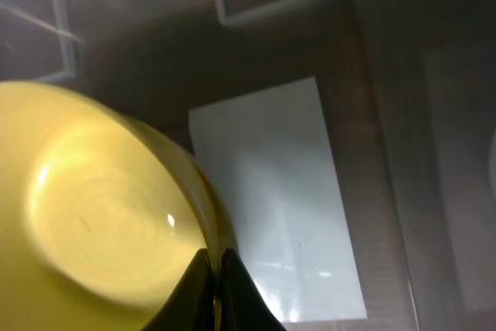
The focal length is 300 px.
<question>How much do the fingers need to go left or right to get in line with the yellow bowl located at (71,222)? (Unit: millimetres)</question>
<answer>It comes to 73 mm to the left.</answer>
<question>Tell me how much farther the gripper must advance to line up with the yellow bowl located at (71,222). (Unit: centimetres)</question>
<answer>5.3 cm along the approach axis.</answer>
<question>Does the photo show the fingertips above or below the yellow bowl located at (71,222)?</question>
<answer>In the photo, the fingertips are below the yellow bowl located at (71,222).</answer>
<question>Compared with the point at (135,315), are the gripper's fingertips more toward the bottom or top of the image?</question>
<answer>The gripper's fingertips are closer to the top edge than the point at (135,315).</answer>
